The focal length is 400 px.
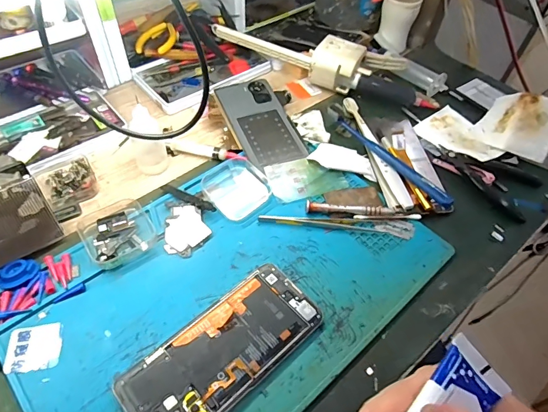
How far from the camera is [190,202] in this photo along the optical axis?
41.9cm

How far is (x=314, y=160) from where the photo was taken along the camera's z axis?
465 millimetres

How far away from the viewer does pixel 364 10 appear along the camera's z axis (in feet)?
2.018

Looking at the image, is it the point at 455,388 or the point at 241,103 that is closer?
the point at 455,388

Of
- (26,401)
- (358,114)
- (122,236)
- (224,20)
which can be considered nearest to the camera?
(26,401)

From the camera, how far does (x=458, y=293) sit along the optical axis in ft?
1.240

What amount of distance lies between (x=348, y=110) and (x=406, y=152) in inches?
3.73

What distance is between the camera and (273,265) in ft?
1.232

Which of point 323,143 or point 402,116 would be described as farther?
point 402,116

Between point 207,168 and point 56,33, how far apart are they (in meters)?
0.234

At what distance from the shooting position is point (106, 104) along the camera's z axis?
515 millimetres

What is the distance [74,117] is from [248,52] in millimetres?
269

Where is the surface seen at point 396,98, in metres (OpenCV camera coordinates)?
(0.163, -0.143, 0.532)

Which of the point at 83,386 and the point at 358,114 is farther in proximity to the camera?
the point at 358,114

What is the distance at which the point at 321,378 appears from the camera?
0.322m

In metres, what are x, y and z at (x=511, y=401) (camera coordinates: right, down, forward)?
(0.139, 0.114, 0.232)

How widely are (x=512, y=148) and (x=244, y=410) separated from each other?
423 mm

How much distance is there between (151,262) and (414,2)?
1.720 feet

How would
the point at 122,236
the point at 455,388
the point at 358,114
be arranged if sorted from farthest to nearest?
the point at 358,114, the point at 122,236, the point at 455,388

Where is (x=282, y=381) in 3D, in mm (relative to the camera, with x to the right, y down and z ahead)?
(7, 140, 318)

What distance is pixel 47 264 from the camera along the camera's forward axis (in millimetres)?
365

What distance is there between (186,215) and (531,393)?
110.4 centimetres

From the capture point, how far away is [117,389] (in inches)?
11.89
